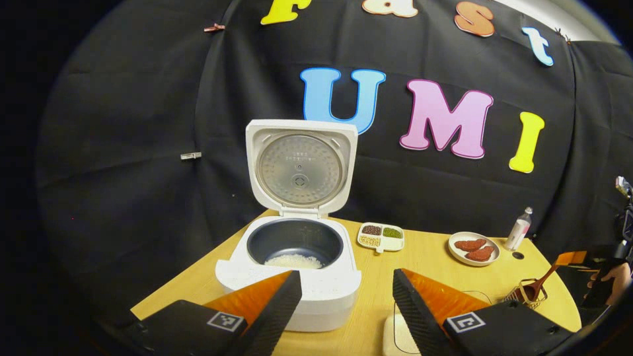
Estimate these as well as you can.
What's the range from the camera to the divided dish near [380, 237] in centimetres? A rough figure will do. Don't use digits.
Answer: Sixty-five centimetres
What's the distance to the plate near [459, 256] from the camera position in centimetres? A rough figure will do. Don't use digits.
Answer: Fifty-one centimetres
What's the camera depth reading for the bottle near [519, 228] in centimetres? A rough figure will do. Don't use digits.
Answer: Forty-six centimetres
